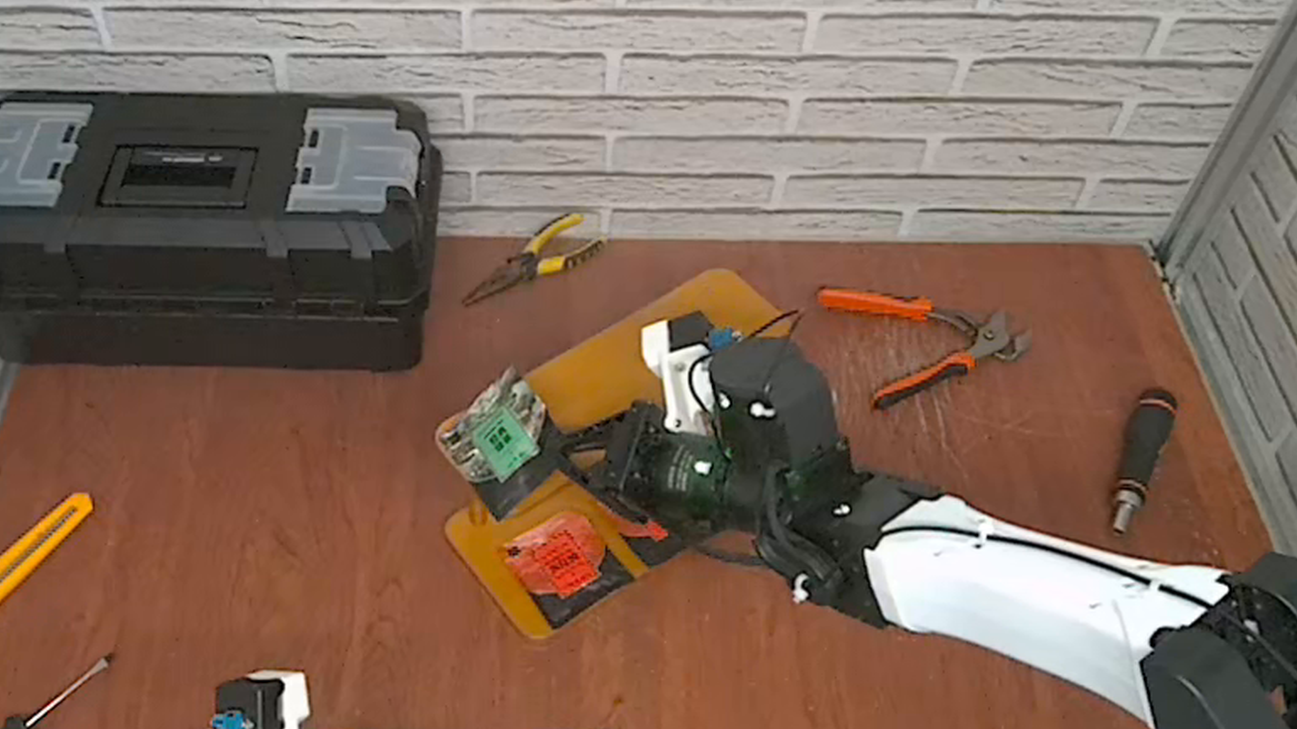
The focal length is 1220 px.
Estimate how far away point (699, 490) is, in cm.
77.0
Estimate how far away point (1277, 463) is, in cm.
112.3
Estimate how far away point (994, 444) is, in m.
1.086
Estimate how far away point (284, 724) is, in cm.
68.8
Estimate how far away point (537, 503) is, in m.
0.879
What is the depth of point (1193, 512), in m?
1.041
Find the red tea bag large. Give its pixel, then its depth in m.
(560, 561), 0.988 m
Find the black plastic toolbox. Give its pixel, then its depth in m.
(139, 237), 0.997 m
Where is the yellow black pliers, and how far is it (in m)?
(527, 264), 1.203 m
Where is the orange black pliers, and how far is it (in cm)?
(995, 336), 114.5 cm
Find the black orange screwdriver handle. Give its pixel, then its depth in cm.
(1152, 414), 108.0 cm
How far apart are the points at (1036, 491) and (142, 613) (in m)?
0.756
